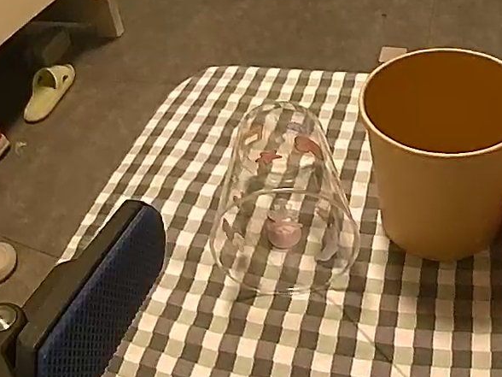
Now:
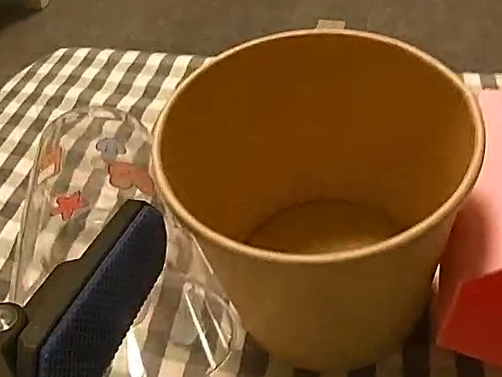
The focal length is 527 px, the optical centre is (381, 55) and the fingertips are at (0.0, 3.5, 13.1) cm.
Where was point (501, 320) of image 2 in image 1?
out of view
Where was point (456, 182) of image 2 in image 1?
out of view
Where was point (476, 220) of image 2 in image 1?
out of view
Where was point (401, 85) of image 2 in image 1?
[478, 82]
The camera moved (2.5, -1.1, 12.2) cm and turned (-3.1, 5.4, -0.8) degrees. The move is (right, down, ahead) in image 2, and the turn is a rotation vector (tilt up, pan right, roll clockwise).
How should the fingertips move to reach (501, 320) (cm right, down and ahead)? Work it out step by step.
In image 1: out of view, so can't triangulate
Estimated depth: about 13.9 cm
Right of the camera: about 3.6 cm
Down from the camera: about 7.8 cm
Offset = (right, down, depth) - fingertips = (3.6, 7.8, 13.9) - (0.0, 3.5, 13.1) = (3.6, 4.3, 0.8) cm
If I closed now, would that point be between the fingertips? no
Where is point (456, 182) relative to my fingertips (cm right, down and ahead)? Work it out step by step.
In image 1: out of view, so can't triangulate
Estimated depth: about 14.3 cm
Right of the camera = (x - centre x) * depth / focal length = (456 - 381) * 14.3 / 527 = 2.0 cm
Down from the camera = (y - centre y) * depth / focal length = (182 - 55) * 14.3 / 527 = 3.4 cm
Offset = (right, down, depth) - fingertips = (2.0, 3.4, 14.3) - (0.0, 3.5, 13.1) = (2.0, -0.1, 1.2) cm
If I closed now, would that point be between the fingertips? maybe
